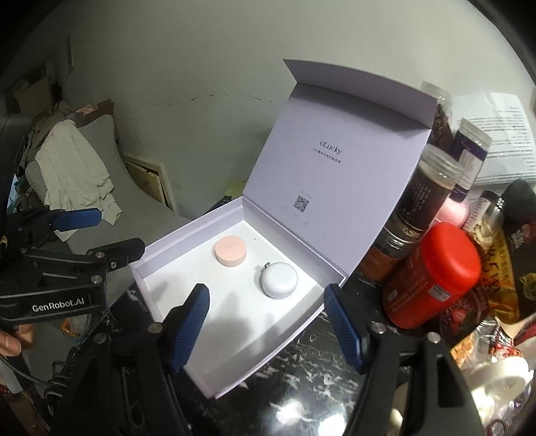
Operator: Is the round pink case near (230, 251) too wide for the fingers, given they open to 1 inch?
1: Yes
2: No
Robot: 1: Yes
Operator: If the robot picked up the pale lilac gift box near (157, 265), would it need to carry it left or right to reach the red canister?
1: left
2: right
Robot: 2: right
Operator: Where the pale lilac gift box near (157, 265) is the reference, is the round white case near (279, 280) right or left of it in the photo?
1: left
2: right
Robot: 2: right
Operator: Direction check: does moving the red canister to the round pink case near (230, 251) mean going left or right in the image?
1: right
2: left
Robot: 2: left
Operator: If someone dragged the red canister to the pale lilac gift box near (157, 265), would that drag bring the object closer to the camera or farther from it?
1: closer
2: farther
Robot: 2: farther
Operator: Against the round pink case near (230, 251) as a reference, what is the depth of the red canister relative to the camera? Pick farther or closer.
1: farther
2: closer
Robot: 2: closer
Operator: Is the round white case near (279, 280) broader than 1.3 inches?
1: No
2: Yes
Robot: 2: Yes
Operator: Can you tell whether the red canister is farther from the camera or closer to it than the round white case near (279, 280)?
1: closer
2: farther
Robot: 1: closer
